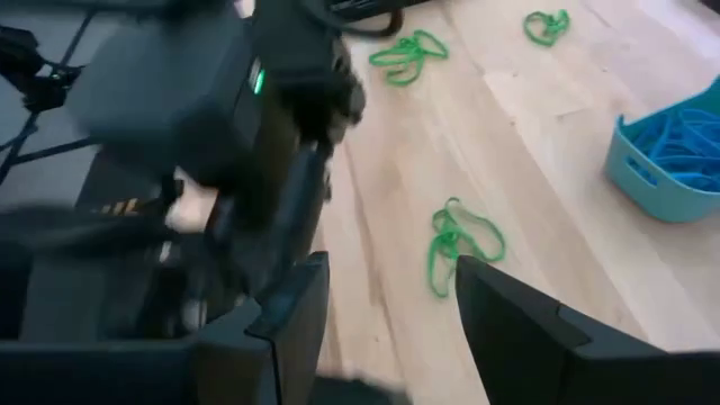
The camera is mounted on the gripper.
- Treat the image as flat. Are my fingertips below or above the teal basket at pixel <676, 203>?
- In the image, the fingertips are below the teal basket at pixel <676, 203>.
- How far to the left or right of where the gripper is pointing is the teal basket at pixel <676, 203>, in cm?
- Roughly 24.2 cm to the right for the teal basket at pixel <676, 203>.
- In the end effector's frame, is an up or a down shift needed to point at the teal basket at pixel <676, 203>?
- For pointing at the teal basket at pixel <676, 203>, the required vertical shift in the gripper frame is down.
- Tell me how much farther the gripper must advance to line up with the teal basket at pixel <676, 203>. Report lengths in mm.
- Roughly 176 mm ahead of the tips.
